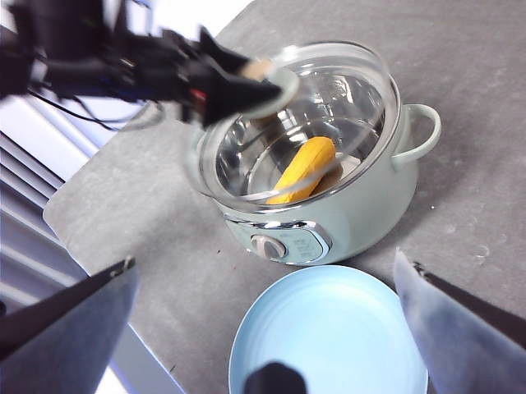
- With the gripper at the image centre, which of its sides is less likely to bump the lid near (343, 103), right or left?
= left
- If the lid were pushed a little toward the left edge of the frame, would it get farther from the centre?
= no
